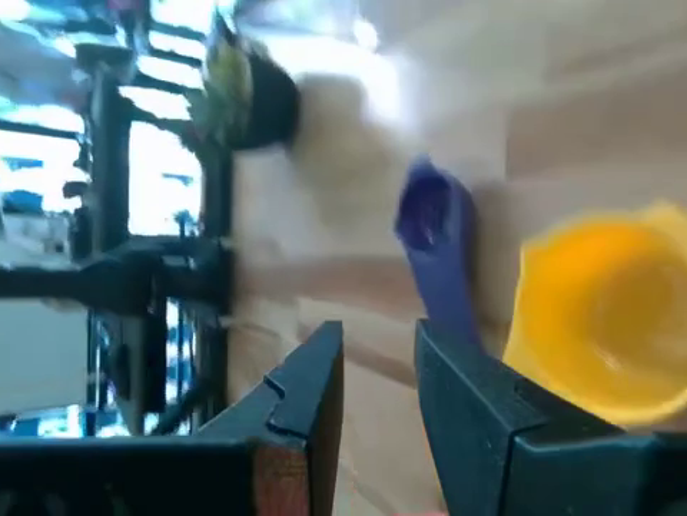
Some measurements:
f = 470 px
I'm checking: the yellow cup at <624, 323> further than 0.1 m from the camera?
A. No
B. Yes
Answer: B.
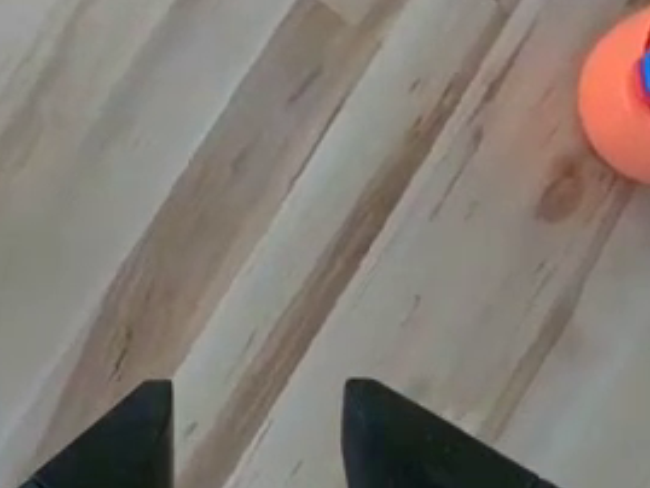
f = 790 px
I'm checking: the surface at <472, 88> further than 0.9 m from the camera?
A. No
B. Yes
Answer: A.
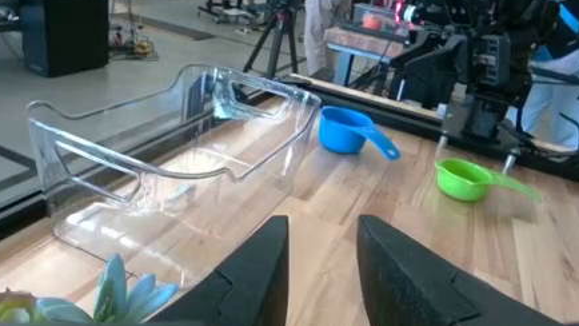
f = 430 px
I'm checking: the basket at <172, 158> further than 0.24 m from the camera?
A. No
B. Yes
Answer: B.
